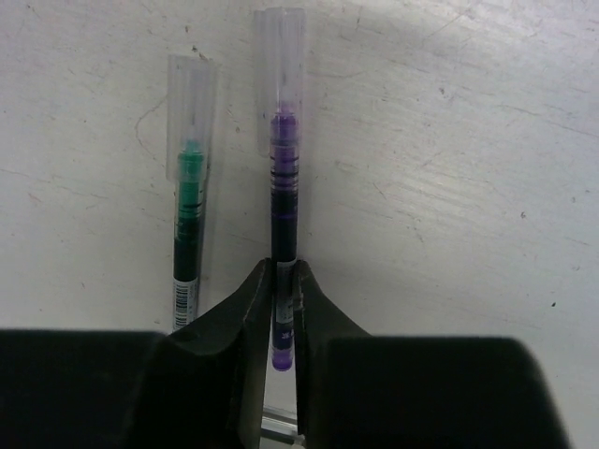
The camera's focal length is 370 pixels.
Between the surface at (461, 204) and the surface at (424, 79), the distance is 4.5 centimetres.
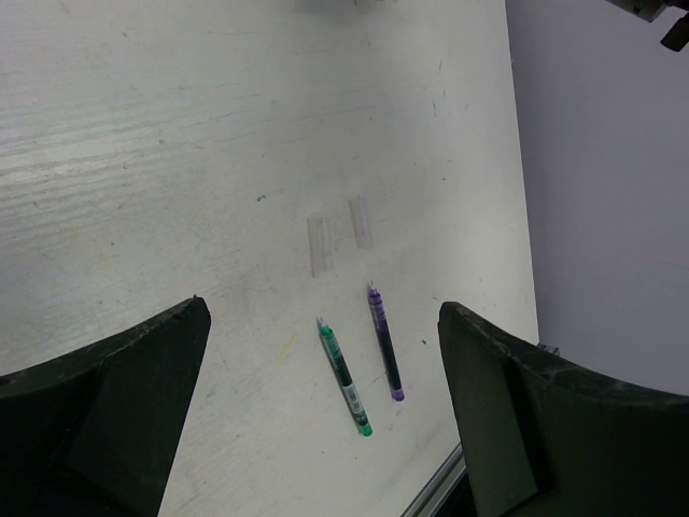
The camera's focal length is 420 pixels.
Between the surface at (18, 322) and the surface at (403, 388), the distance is 31.4 centimetres.
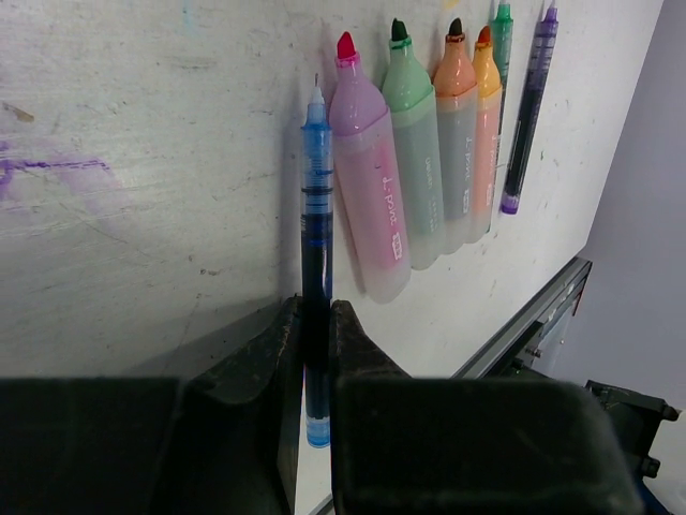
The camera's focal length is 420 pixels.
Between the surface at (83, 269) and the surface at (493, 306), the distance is 30.3 centimetres.
